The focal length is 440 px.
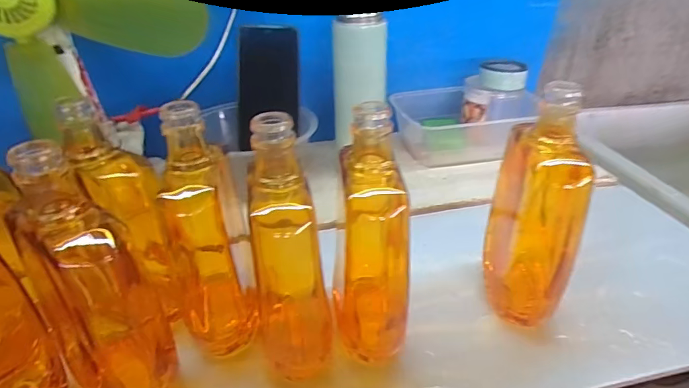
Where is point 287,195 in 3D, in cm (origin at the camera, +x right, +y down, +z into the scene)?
(-3.7, 0.1, 28.8)

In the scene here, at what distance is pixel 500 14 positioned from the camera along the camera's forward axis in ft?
2.210

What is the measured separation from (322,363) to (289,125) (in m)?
0.200

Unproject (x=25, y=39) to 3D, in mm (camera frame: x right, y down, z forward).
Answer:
(-285, -138, 393)

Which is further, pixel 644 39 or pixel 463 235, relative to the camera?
pixel 644 39

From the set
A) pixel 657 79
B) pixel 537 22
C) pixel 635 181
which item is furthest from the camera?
pixel 657 79

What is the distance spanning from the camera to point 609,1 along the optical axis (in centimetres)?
67.6

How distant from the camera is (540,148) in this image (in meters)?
0.330

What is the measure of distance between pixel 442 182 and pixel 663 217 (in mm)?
253

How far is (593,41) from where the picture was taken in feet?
2.331

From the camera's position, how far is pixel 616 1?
0.679m

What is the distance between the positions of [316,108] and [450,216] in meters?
0.227

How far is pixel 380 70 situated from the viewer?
525 millimetres

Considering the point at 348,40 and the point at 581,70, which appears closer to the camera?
the point at 348,40

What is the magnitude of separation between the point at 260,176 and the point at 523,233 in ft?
0.657

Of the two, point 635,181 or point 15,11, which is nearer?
point 15,11

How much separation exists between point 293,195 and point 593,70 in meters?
0.673

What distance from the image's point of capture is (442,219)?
0.483 metres

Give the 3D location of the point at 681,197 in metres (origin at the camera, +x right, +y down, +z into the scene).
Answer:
(0.406, 0.004, 0.530)

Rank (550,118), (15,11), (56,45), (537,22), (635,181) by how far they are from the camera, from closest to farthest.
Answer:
(550,118) → (15,11) → (56,45) → (635,181) → (537,22)

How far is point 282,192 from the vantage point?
0.941 feet

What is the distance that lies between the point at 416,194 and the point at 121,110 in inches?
14.83

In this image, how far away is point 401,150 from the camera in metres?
0.640
